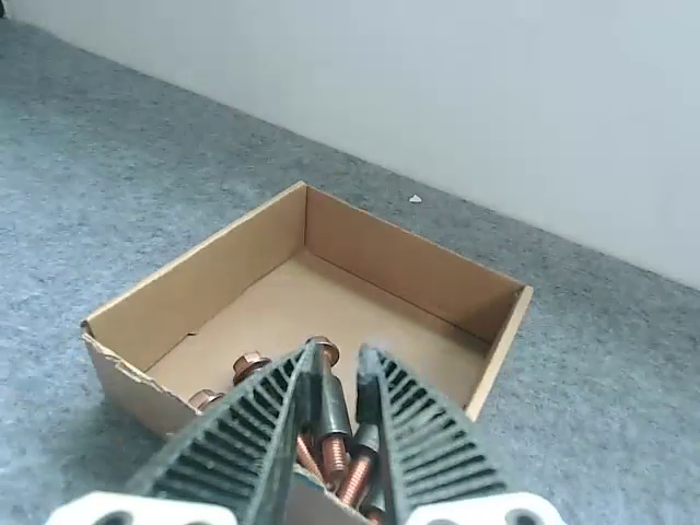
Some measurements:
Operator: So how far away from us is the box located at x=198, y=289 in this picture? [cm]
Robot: 25.2 cm
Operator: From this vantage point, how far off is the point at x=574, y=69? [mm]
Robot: 335 mm
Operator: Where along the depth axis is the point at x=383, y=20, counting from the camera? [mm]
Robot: 378 mm
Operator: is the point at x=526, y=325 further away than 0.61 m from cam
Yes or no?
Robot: no
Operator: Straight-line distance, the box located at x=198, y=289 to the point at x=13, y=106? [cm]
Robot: 32.1 cm
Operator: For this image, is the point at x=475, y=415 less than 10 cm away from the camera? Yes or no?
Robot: no
